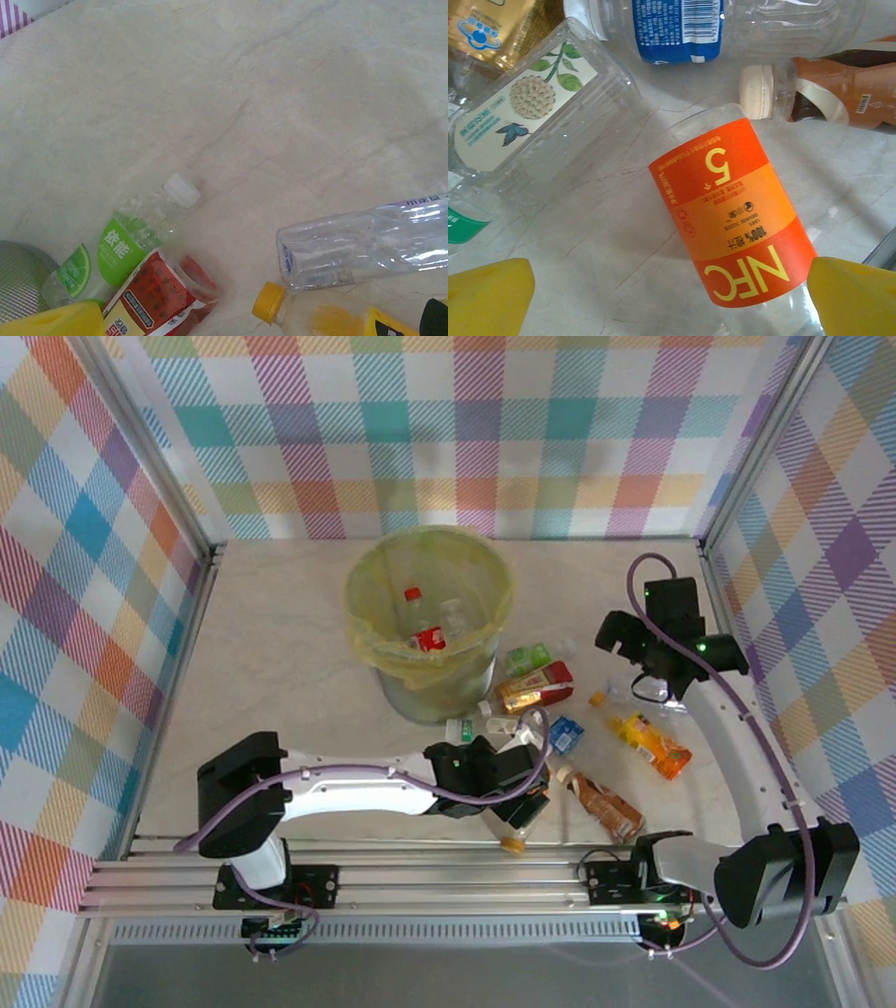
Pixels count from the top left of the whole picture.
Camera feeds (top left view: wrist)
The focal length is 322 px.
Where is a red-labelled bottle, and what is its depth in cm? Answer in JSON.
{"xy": [151, 313], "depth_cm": 24.4}
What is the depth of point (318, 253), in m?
0.250
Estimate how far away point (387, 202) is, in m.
0.288
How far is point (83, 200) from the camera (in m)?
0.355
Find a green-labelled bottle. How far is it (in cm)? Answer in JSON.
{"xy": [115, 254], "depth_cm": 27.1}
